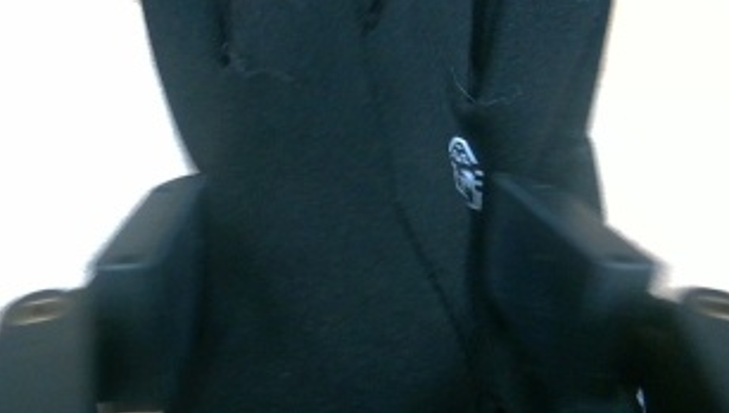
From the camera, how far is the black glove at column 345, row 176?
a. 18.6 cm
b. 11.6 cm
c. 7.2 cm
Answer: b.
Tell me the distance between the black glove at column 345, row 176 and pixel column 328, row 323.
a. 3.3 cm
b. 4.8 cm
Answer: a.
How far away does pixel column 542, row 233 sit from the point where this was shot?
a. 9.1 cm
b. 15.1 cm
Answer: a.
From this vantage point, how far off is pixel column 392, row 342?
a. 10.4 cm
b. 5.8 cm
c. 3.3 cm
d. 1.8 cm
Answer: a.
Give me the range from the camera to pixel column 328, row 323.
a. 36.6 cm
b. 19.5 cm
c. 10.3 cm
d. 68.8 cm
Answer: c.
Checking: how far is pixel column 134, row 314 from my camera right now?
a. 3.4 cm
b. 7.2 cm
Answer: b.
